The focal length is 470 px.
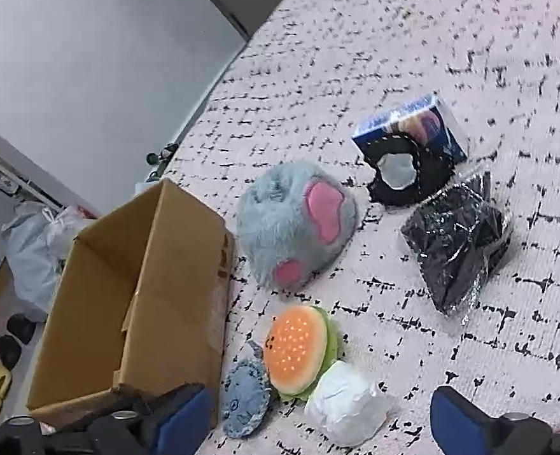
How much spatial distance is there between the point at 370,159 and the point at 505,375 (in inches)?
6.99

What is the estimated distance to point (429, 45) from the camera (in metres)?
0.425

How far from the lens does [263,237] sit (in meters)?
0.338

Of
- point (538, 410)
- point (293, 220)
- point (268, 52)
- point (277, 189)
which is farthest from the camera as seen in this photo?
point (268, 52)

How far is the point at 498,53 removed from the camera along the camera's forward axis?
36.0cm

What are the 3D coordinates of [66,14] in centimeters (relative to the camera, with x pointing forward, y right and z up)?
(132.0, -69.6, 70.0)

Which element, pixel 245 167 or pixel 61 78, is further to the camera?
pixel 61 78

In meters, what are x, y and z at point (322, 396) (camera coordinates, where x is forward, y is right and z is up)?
(0.254, 0.023, -0.094)

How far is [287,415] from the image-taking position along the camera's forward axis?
0.299 meters

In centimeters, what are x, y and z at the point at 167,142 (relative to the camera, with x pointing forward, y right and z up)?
(164.8, -40.0, 30.5)

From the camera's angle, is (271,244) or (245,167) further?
(245,167)

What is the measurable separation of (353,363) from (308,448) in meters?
0.062

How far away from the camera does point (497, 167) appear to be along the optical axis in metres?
0.289

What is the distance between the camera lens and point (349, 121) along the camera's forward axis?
435mm

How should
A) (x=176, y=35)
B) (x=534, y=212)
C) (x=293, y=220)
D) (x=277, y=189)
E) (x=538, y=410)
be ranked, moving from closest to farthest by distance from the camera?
(x=538, y=410) → (x=534, y=212) → (x=293, y=220) → (x=277, y=189) → (x=176, y=35)

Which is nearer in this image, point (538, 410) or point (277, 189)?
point (538, 410)

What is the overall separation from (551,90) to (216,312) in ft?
1.030

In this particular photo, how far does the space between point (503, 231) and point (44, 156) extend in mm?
1414

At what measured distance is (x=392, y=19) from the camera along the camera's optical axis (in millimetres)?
508

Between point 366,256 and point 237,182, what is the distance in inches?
8.68

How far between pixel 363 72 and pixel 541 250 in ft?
0.938

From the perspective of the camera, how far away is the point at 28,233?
4.958 ft

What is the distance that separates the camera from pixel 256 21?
68.04 inches
